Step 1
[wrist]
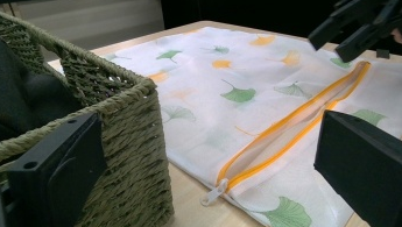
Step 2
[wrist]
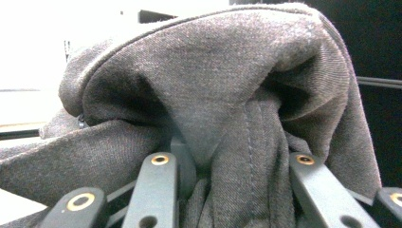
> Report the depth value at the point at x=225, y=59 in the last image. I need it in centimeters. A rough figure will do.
approx. 7 centimeters
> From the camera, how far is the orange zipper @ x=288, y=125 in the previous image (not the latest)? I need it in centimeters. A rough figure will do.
approx. 30 centimeters
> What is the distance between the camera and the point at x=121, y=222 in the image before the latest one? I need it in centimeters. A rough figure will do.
approx. 16 centimeters
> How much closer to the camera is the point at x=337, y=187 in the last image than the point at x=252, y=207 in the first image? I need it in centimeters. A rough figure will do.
15 centimeters
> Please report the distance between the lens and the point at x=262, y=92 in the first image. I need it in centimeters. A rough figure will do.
approx. 37 centimeters
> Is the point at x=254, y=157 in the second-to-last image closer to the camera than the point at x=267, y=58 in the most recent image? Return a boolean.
false
